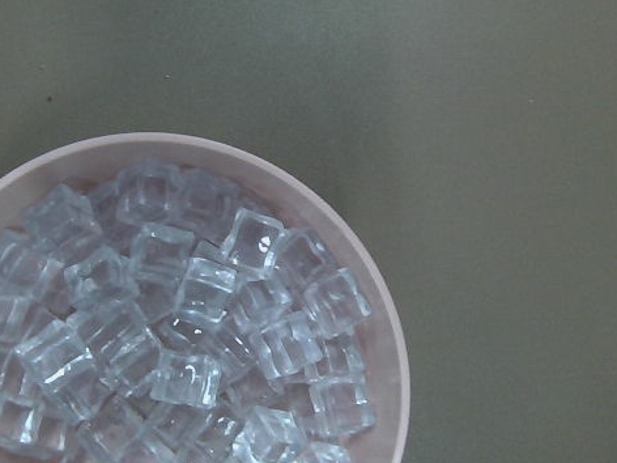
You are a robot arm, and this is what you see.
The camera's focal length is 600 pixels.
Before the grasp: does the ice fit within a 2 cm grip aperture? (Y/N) N
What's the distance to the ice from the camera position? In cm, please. 28 cm
